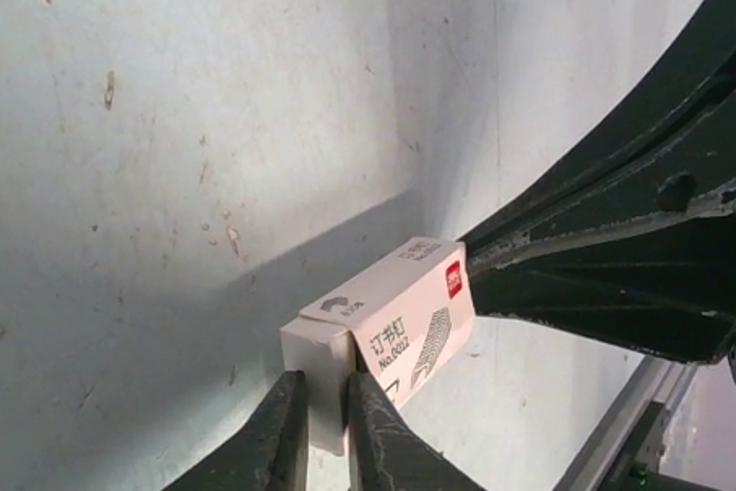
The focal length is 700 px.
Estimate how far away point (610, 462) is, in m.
0.421
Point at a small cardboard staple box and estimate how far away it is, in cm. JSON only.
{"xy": [389, 324], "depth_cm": 15.2}
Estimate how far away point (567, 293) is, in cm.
18.6
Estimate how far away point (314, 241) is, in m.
0.164
